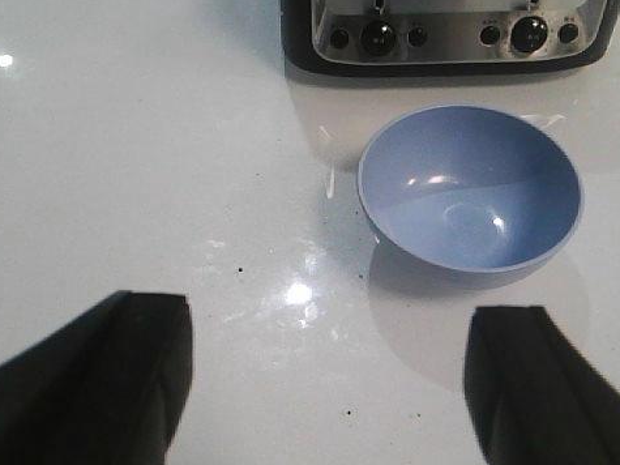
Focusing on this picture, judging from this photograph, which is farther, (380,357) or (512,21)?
(512,21)

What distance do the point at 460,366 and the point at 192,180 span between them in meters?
0.226

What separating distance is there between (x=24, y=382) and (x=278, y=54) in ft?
1.626

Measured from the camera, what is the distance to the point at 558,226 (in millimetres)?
370

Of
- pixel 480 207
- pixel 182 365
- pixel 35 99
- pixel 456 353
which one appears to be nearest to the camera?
pixel 182 365

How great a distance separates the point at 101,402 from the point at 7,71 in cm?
54.0

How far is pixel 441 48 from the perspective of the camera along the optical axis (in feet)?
1.580

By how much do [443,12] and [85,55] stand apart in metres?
0.308

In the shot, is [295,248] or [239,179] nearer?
[295,248]

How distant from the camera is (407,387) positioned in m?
0.362

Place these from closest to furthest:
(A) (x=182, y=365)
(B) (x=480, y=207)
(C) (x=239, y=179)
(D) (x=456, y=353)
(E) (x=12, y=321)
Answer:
(A) (x=182, y=365) < (D) (x=456, y=353) < (E) (x=12, y=321) < (B) (x=480, y=207) < (C) (x=239, y=179)

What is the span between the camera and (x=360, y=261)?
1.361ft

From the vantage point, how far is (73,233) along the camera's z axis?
17.36 inches

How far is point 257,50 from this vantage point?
553mm

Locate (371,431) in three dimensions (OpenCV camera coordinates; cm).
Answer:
(3.3, 10.6, 34.9)

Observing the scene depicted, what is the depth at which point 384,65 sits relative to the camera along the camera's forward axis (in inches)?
19.40

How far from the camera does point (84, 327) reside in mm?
100

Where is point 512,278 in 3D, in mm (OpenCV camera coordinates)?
(113, 26, 356)

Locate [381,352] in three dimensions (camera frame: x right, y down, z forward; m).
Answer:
(0.042, 0.069, 0.376)

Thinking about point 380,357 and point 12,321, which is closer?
point 380,357

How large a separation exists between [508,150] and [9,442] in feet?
1.283

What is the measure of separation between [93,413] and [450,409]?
29.6 cm

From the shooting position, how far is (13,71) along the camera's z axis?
550 mm
